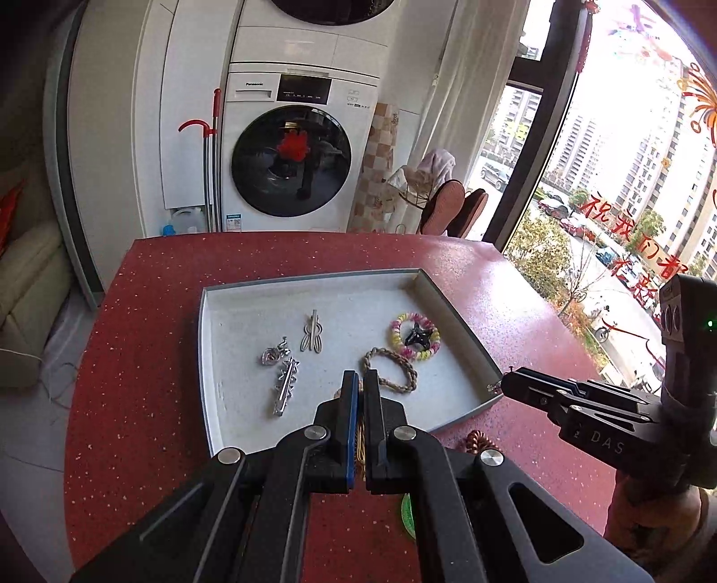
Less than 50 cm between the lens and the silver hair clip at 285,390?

yep

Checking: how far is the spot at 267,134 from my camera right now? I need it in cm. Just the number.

87.6

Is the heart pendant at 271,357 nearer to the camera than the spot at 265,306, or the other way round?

heart pendant at 271,357

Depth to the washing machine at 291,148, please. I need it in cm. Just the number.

95.2

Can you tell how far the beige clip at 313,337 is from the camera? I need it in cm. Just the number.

29.9

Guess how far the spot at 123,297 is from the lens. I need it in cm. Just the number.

27.3

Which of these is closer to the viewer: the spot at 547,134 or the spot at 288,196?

spot at 547,134

